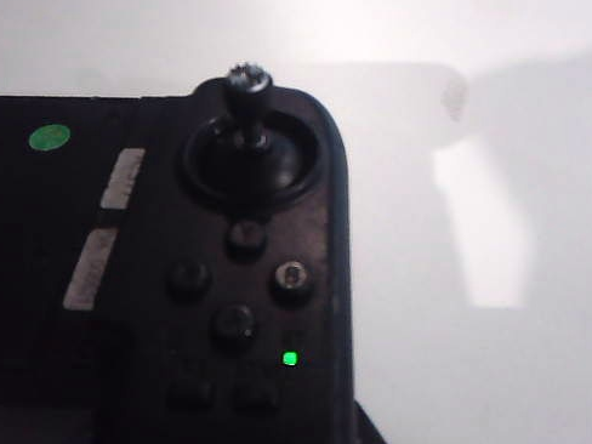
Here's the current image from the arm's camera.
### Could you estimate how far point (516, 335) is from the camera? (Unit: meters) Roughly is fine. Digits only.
0.14

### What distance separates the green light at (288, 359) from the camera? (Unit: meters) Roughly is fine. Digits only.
0.09

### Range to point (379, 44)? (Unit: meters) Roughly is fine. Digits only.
0.19

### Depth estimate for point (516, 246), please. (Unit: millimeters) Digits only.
150

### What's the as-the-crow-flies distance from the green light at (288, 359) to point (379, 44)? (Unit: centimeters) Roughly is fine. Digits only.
14

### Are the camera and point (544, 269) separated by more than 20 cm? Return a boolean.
false

